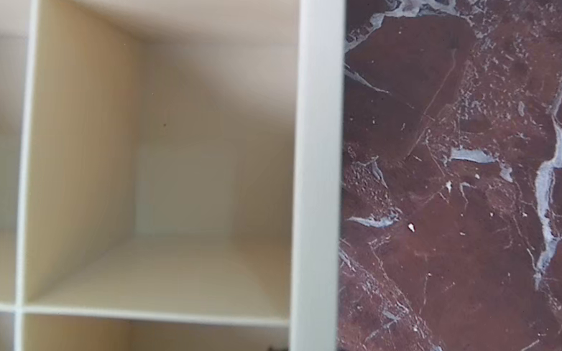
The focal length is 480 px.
> Which one's nearer, the point at (329, 344) or the point at (432, 207)?
The point at (329, 344).
> What distance is the point at (486, 54) from the camera at?
13.8 in.
> How far from the camera would you say the point at (45, 334) is?
4.4 in.
> Judging by depth only, is the point at (413, 206) nearer to the viewer than the point at (312, 265)?
No.
> Tell me the distance from the viewpoint to the point at (418, 337).
14.8 in.
> Measure the point at (45, 334) to the point at (329, 344), straight line.
2.6 in.
